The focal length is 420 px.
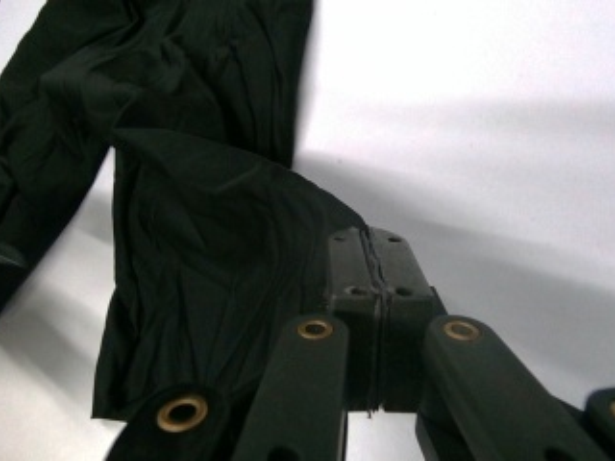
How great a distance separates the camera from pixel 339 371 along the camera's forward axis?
60 mm

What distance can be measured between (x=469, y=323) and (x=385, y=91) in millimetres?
109

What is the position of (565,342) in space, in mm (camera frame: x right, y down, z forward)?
(63, 27, 99)

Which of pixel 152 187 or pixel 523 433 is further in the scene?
pixel 152 187

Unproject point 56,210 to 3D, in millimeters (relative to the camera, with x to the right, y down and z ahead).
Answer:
(-151, -12, 255)

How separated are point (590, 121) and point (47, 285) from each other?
26.8 centimetres

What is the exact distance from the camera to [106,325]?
0.626 feet

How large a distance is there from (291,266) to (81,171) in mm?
173

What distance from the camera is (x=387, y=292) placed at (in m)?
0.079

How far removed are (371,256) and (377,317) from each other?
0.83 inches

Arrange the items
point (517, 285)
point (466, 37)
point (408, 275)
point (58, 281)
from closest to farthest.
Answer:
point (408, 275), point (517, 285), point (466, 37), point (58, 281)

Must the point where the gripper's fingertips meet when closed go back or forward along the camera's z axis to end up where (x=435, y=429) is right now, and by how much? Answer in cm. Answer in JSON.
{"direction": "back", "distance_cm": 4.5}

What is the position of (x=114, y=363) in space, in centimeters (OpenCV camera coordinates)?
(-8.3, 5.8, 18.1)

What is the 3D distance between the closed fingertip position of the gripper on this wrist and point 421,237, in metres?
0.029

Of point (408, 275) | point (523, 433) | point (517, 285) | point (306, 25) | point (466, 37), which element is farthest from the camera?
point (306, 25)

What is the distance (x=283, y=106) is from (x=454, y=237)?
3.68 inches

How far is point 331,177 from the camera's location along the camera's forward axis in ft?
0.505

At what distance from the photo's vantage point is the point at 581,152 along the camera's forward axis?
0.365ft

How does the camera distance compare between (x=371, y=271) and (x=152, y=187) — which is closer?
(x=371, y=271)

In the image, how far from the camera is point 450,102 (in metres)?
0.138

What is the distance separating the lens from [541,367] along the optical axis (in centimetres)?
10.0

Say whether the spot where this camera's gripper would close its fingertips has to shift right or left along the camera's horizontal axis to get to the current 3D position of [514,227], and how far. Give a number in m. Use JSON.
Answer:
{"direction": "right", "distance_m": 0.045}

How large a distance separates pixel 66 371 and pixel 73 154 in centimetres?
13.5

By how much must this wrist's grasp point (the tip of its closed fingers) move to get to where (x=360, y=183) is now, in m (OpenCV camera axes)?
(0.006, -0.025, 0.035)

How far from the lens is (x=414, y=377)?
0.255ft

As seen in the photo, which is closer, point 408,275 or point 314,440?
point 314,440

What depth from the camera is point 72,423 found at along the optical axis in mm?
190
